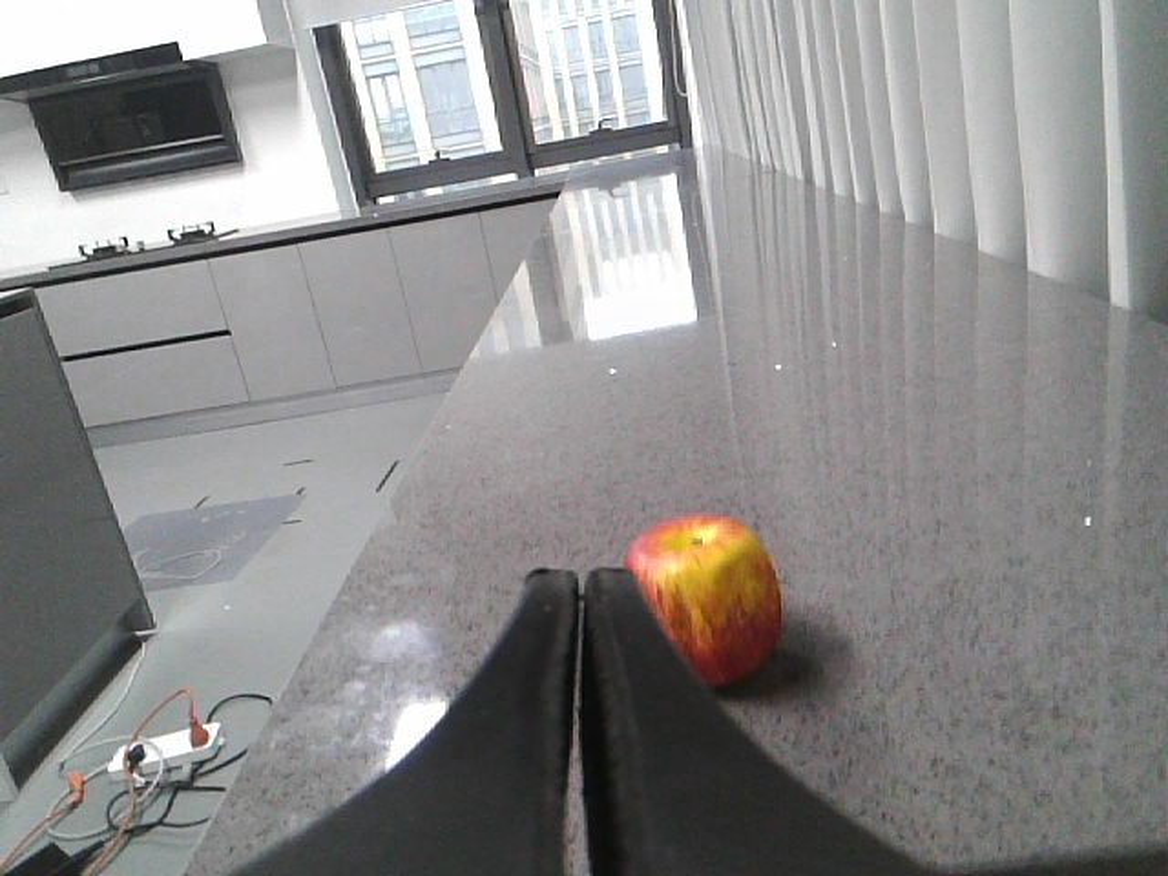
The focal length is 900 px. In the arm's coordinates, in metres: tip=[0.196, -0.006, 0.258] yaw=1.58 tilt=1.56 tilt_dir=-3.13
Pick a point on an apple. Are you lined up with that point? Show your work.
Apple: pixel (707, 595)
Going straight down, the gripper lands: below the picture
Offset right in the picture ≈ 0.030 m
Offset up in the picture ≈ 0.231 m
Picture right, in the arm's axes = (cos(yaw), sin(yaw)) = (cos(1.58), sin(1.58)) = (-0.009, 1.000)
Picture up, in the arm's axes = (-sin(yaw), cos(yaw)) = (-1.000, -0.009)
Move = offset right · picture right + offset up · picture up = 0.030 · (-0.009, 1.000) + 0.231 · (-1.000, -0.009) = (-0.231, 0.028) m
Target = tip + move = (0.196, -0.006) + (-0.231, 0.028) = (-0.035, 0.022) m
Length of the move = √((-0.231)² + 0.028²) = 0.233 m
Lined up (within 0.02 m)? 0.233 ≥ 0.02, so no
